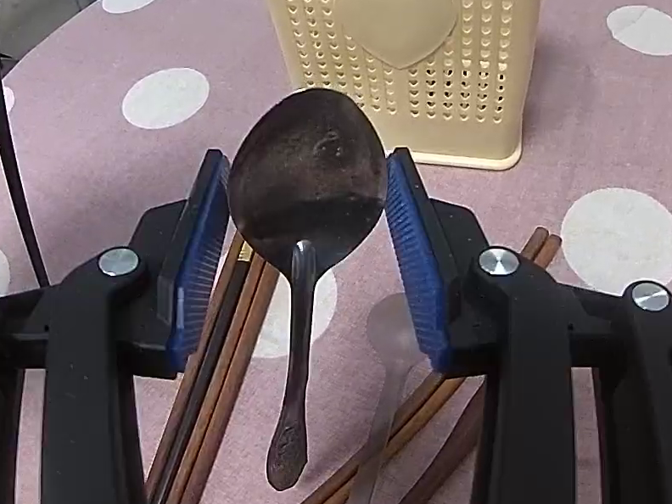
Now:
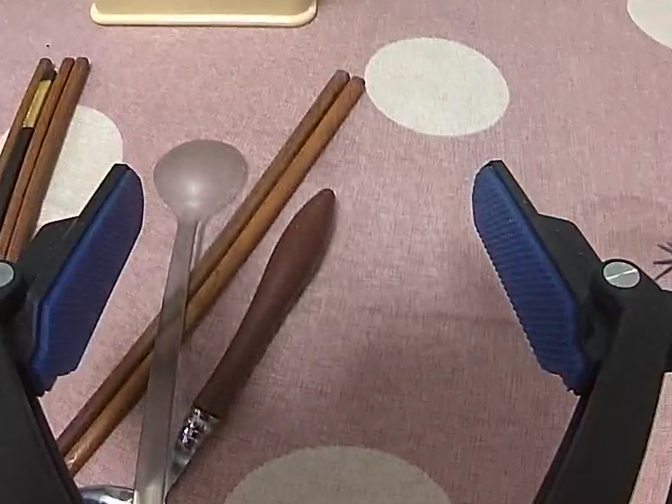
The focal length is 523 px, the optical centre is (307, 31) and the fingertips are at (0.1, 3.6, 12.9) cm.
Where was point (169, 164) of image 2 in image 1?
[380, 313]
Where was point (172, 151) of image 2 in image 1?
[384, 300]
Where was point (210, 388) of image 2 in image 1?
out of view
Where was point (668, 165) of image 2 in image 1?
out of view
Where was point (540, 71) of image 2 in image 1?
out of view
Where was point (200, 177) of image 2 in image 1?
[408, 329]
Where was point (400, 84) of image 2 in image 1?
[590, 240]
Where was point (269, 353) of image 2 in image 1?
[446, 484]
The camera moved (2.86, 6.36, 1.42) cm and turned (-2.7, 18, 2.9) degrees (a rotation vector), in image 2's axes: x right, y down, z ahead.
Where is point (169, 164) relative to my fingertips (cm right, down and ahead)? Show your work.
Match in image 1: (380, 313)
Lens distortion: too large to triangulate
Depth ≈ 20.8 cm
Right of the camera ≈ -5.8 cm
Down from the camera ≈ 5.5 cm
From the fingertips = (right, down, depth) − fingertips = (-5.8, 5.5, 20.8) − (0.1, 3.6, 12.9) = (-5.9, 1.9, 7.9) cm
Would closing now pinch that exact spot? no
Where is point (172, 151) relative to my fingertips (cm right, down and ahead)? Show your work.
Match in image 1: (384, 300)
Lens distortion: too large to triangulate
Depth ≈ 21.3 cm
Right of the camera ≈ -5.7 cm
Down from the camera ≈ 5.1 cm
From the fingertips = (right, down, depth) − fingertips = (-5.7, 5.1, 21.3) − (0.1, 3.6, 12.9) = (-5.8, 1.5, 8.4) cm
Would closing now pinch that exact spot? no
